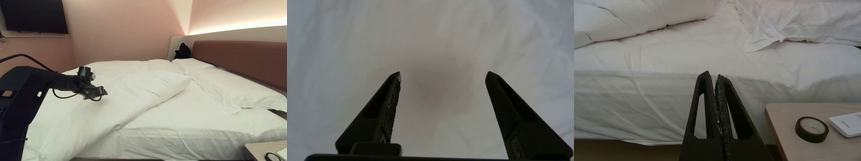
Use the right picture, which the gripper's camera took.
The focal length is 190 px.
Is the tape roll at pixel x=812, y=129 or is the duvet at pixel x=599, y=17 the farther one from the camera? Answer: It's the duvet.
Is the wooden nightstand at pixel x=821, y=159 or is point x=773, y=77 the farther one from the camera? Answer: It's point x=773, y=77.
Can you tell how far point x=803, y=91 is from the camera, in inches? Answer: About 20.0 in.
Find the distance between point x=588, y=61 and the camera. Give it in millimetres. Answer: Approximately 504 mm.
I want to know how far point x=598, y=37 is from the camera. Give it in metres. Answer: It's about 0.559 m away.
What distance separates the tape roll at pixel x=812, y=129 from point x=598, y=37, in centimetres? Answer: Just about 62.4 cm.
